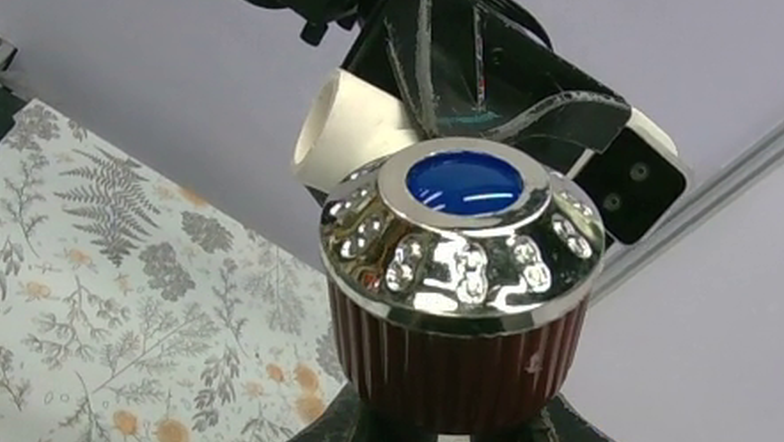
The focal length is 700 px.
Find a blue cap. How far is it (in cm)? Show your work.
Position in the image: (454, 181)
Endpoints: (407, 182), (522, 182)
Size in the image = 522 − 407 = 115 px
Actual size ≈ 1.6 cm
Distance from the camera = focal length × actual size ÷ size in the image = 700 × 1.6 ÷ 115 = 9.7 cm
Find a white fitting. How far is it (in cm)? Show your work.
Position in the image: (355, 125)
Endpoints: (294, 153), (392, 96)
Size in the image = √((392 − 294)² + (153 − 96)²) = 113 px
Actual size ≈ 3.3 cm
Distance from the camera = focal length × actual size ÷ size in the image = 700 × 3.3 ÷ 113 = 20.4 cm
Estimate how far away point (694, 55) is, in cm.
78.5
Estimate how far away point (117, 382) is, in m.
0.560
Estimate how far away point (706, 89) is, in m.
0.814
